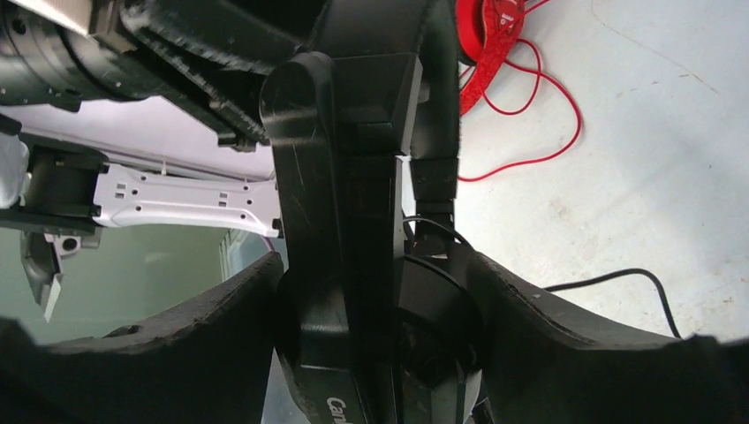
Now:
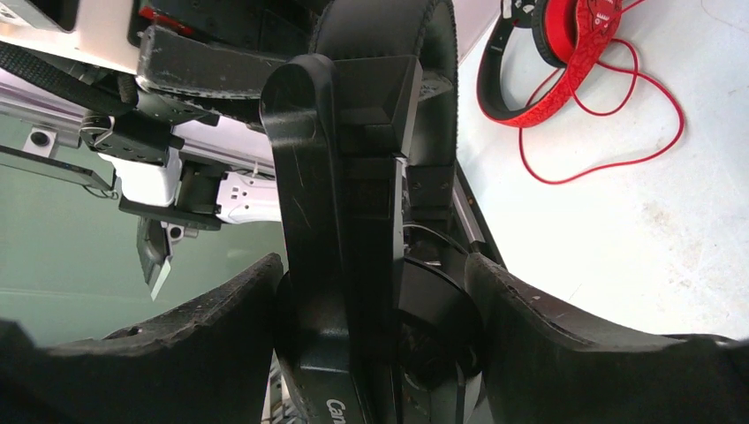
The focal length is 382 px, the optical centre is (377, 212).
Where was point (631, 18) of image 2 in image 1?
[533, 20]
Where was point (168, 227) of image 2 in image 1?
[57, 239]
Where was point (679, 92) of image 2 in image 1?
[576, 92]
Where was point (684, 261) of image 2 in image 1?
[585, 254]
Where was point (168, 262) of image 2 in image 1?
[57, 281]
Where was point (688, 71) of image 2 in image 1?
[583, 74]
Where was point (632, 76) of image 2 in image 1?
[536, 76]
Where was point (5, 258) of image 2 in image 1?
out of view
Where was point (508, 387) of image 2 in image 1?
on the gripper
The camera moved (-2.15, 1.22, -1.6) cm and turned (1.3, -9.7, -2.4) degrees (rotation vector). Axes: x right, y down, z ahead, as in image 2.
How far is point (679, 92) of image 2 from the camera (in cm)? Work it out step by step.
Match in image 1: (576, 92)
Lens distortion: small
With the camera's turn undone = (576, 92) rotated by (-1.3, 9.7, 2.4) degrees = (671, 99)
Parallax in x = 671 - 679 = -8 px, too small to triangulate
Estimated depth: about 34.4 cm
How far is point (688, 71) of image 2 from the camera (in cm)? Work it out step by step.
Match in image 1: (583, 74)
Lens distortion: small
With the camera's turn undone = (583, 74) rotated by (-1.3, 9.7, 2.4) degrees = (680, 79)
Parallax in x = 680 - 688 = -8 px, too small to triangulate
Estimated depth: about 34.2 cm
